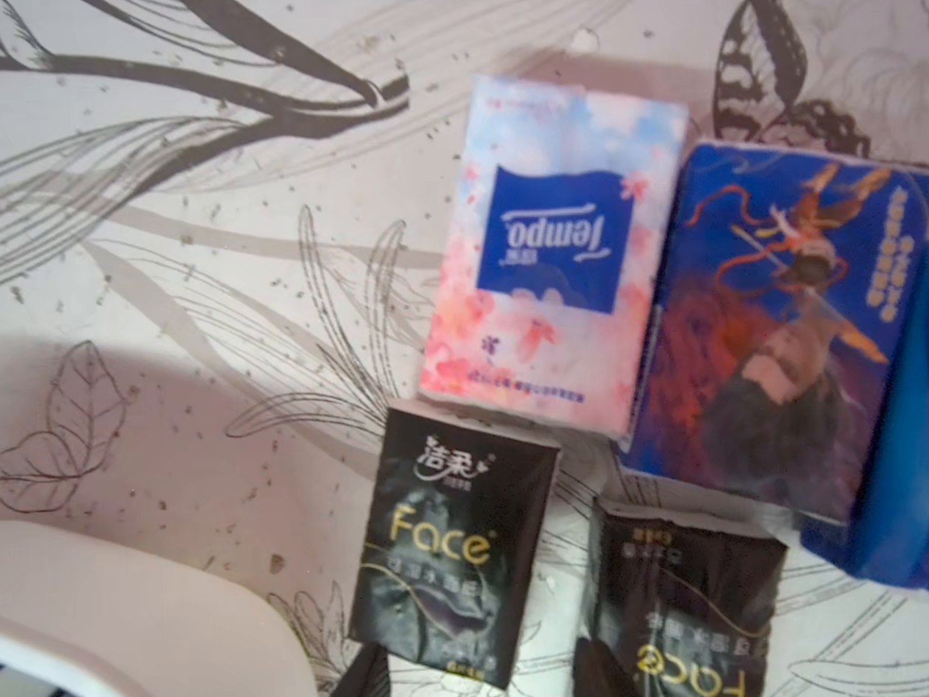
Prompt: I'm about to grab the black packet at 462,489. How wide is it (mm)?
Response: About 44 mm

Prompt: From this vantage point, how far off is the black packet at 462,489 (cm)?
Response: About 12.7 cm

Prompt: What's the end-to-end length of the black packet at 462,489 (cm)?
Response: About 6.2 cm

